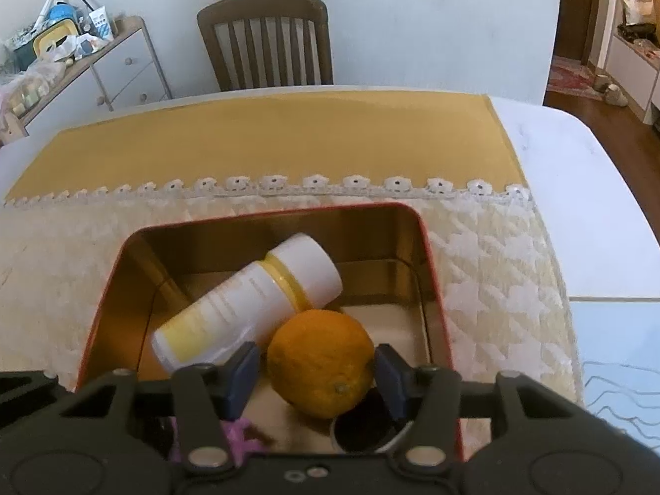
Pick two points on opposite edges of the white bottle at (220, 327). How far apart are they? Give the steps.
Actual span ~ 10.5 cm
Opposite edges: (161, 366), (329, 257)
Span in pixels = sqrt((329 - 161)**2 + (366 - 257)**2) = 200 px
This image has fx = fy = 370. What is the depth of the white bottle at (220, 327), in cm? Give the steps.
Depth = focal length * actual span / span in pixels = 370 * 10.5 / 200 = 19.4 cm
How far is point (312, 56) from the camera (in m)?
0.874
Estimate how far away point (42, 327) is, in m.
0.258
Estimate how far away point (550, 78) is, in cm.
184.6
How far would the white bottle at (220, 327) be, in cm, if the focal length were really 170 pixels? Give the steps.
Depth = focal length * actual span / span in pixels = 170 * 10.5 / 200 = 8.9 cm
